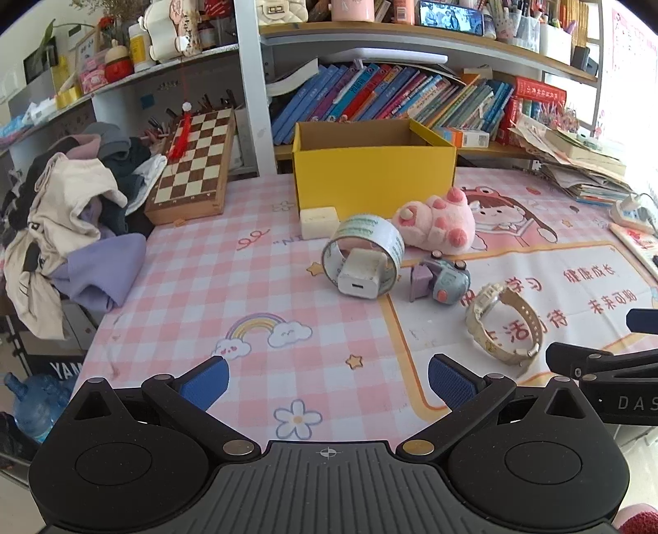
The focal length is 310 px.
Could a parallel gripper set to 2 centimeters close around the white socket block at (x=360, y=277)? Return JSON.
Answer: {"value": false}
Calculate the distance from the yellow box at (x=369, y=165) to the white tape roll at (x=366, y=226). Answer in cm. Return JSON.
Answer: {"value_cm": 15.4}
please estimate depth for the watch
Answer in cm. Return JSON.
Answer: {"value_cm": 26.7}
